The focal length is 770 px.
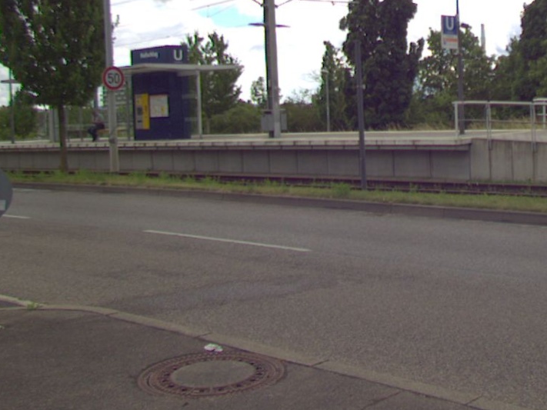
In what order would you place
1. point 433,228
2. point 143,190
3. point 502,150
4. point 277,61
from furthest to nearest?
point 277,61, point 502,150, point 143,190, point 433,228

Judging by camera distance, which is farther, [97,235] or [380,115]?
[380,115]

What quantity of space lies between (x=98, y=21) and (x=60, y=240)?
1225 cm

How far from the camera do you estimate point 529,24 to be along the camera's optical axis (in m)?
43.6

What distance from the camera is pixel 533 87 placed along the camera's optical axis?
142 feet

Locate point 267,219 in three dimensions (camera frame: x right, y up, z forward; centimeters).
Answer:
(-7, -20, 1195)

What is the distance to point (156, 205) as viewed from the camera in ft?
48.0

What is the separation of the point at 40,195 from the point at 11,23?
5.24 meters

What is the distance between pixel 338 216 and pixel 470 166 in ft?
26.2

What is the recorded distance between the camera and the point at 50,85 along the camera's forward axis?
21041 millimetres

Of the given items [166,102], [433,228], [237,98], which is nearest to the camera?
[433,228]

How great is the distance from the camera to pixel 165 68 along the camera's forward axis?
1111 inches

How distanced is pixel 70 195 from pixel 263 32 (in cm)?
1076

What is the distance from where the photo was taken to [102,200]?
53.5 feet

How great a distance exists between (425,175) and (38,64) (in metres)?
10.5

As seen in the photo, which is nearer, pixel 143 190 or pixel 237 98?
pixel 143 190

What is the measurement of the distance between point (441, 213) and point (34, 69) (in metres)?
13.2

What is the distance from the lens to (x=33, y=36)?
20.6m

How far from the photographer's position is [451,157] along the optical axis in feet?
62.7

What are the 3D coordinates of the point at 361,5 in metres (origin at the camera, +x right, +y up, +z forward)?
(6.03, 13.31, 51.73)

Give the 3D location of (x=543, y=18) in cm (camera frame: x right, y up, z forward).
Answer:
(1600, 1062, 4316)

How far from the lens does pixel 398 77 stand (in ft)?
167

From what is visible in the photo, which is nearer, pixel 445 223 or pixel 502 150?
pixel 445 223
